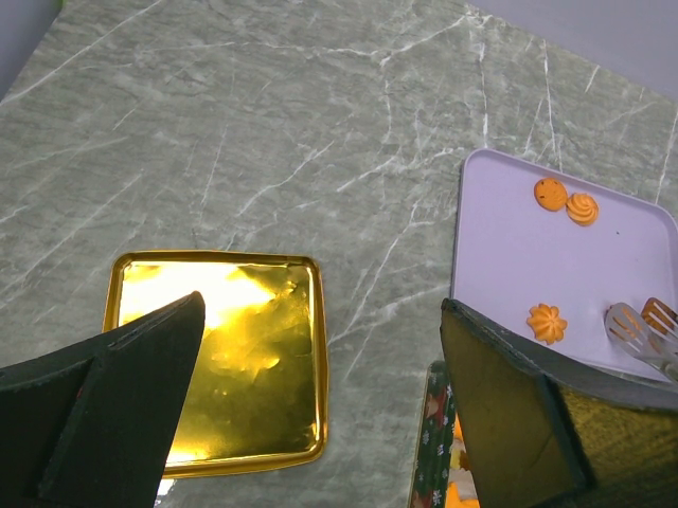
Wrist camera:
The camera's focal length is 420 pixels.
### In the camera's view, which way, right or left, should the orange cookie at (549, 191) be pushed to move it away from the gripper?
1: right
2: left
1: right

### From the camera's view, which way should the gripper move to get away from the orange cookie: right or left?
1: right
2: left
2: left

